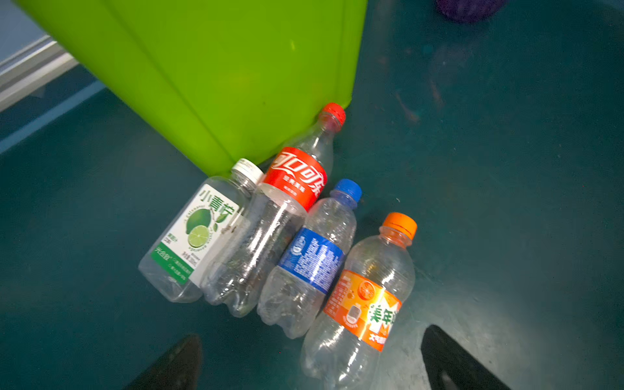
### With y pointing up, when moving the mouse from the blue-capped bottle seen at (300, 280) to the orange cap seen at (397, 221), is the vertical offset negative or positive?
Positive.

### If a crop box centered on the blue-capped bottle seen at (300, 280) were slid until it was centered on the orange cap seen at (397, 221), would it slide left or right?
Right.

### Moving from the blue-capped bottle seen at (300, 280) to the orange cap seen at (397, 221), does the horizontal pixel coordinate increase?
Yes.

